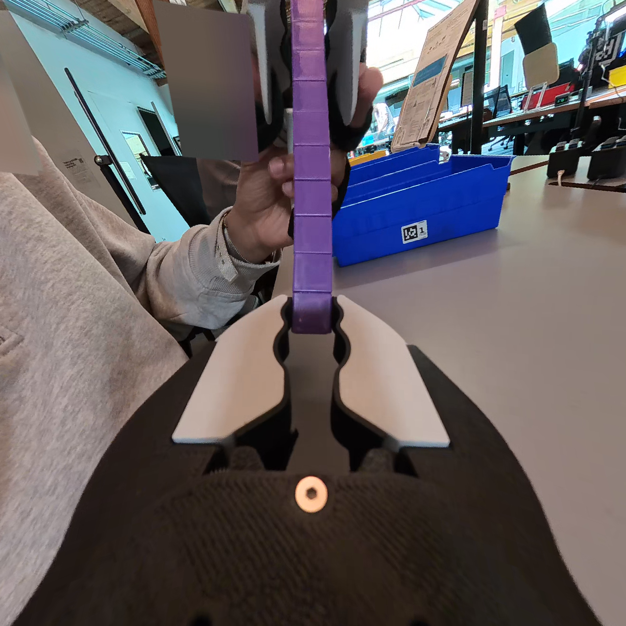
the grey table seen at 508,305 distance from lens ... 10.7 inches
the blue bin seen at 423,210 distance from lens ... 16.2 inches
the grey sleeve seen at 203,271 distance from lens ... 11.0 inches
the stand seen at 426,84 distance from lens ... 41.1 inches
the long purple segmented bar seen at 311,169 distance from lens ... 5.1 inches
